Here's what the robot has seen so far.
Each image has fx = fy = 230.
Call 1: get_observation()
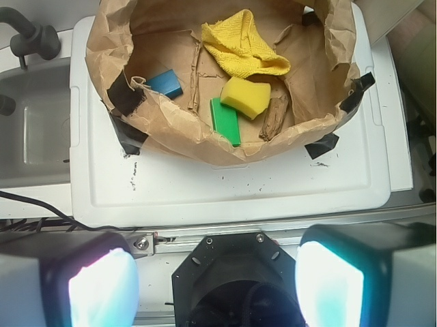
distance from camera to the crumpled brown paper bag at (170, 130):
0.168 m.
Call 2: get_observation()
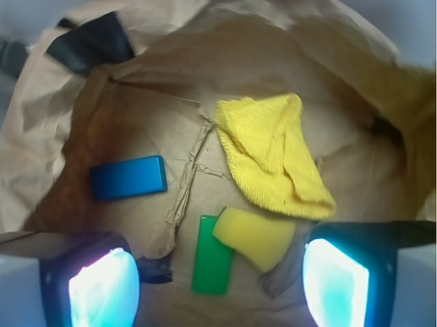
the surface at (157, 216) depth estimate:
0.193 m.
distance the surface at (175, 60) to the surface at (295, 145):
0.121 m.
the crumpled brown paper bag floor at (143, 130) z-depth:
0.200 m.
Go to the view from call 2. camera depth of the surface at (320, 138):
0.188 m.
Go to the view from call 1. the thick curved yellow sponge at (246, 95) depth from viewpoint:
0.251 m.
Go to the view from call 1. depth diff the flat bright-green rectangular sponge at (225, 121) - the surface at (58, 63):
-0.049 m.
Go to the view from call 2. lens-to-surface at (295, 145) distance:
0.173 m.
